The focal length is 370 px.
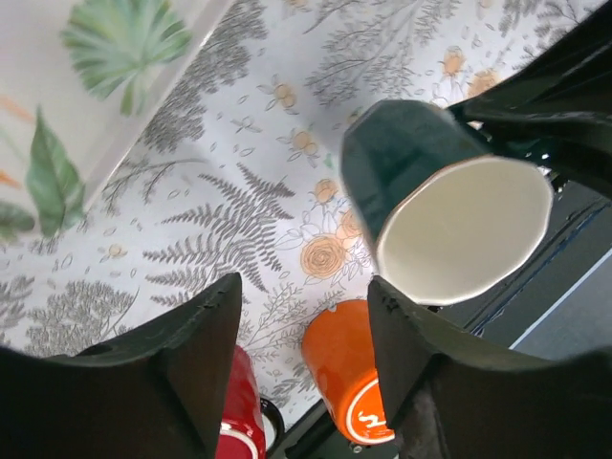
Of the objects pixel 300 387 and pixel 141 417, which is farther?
pixel 300 387

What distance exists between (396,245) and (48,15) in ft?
0.740

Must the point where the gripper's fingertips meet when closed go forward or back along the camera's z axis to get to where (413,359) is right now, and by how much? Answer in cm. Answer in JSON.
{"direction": "back", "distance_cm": 6.4}

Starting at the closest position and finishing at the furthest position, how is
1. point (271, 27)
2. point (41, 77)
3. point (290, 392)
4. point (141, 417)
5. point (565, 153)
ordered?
point (141, 417) → point (565, 153) → point (41, 77) → point (271, 27) → point (290, 392)

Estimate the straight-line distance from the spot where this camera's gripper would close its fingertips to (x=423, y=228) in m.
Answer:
0.067

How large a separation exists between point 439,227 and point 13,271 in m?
0.276

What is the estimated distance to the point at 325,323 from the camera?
326 millimetres

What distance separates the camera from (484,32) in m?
0.285

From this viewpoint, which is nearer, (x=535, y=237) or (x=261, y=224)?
(x=535, y=237)

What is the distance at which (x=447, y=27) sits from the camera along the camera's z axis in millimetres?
275

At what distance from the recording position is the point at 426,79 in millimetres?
286

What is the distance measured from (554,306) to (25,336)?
511 mm

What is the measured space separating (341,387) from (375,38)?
0.254 meters

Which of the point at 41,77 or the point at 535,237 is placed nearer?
the point at 535,237

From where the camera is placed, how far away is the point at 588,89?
147 millimetres

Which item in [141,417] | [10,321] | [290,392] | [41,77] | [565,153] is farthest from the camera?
[290,392]

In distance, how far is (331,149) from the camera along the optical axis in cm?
28.4

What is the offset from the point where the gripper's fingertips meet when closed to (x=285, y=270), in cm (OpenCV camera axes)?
(-1.6, 1.2, 16.2)

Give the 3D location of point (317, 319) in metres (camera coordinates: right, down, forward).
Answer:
(0.009, 0.078, 0.334)

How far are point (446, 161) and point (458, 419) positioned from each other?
11.0 centimetres

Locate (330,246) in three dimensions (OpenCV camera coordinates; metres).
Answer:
(0.019, 0.011, 0.314)

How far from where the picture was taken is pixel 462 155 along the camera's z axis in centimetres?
14.9

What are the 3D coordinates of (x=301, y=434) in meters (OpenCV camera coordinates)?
(-0.006, 0.211, 0.387)

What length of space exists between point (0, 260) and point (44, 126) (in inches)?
3.87

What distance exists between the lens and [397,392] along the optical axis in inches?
3.93

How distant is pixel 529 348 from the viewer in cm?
43.6

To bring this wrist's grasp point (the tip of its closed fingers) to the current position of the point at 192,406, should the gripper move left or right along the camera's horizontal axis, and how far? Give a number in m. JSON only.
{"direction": "left", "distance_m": 0.025}
